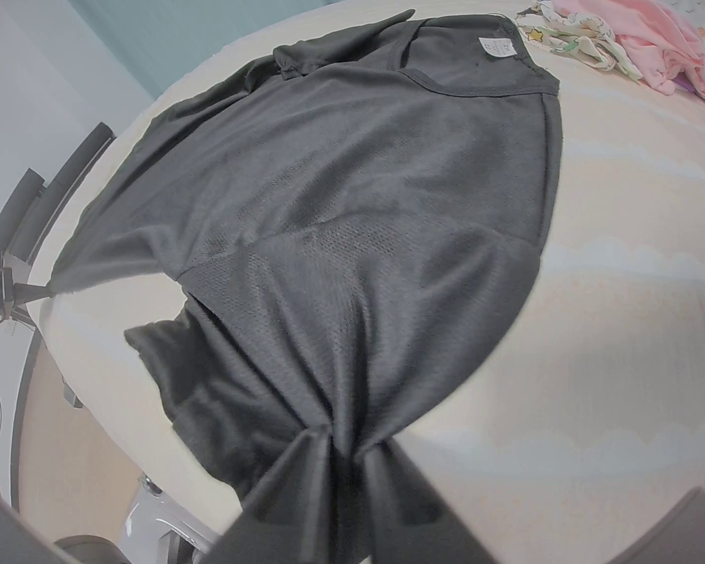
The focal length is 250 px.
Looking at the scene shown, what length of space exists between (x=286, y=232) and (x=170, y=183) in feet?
0.62

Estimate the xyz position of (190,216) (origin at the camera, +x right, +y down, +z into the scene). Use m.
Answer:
(-0.120, -0.051, 0.167)

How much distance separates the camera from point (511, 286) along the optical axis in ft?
0.28

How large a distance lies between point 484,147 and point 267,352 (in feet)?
0.49

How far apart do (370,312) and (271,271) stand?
0.05m

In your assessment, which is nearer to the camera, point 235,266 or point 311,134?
point 235,266

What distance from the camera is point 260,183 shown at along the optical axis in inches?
6.25

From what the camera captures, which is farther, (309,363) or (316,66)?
(316,66)

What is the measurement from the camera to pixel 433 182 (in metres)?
0.12

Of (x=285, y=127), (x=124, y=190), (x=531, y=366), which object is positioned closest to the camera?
(x=531, y=366)

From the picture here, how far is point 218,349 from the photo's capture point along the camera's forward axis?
10.4cm

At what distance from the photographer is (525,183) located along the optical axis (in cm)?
10.6

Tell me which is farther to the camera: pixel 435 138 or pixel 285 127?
pixel 285 127

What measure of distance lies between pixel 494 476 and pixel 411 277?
7.5cm

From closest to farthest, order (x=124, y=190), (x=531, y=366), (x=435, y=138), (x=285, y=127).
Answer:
(x=531, y=366), (x=435, y=138), (x=285, y=127), (x=124, y=190)

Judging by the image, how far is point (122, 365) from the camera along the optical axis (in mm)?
125

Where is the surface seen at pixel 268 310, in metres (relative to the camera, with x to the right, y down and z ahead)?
(-0.034, 0.012, 0.099)

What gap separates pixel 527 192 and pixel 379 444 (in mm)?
124

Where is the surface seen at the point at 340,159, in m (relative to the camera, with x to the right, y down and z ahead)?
(-0.006, -0.074, 0.146)

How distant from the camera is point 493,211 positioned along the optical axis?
4.04 inches

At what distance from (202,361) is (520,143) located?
0.652 ft

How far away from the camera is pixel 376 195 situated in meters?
0.12

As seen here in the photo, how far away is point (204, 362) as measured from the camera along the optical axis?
0.330 feet
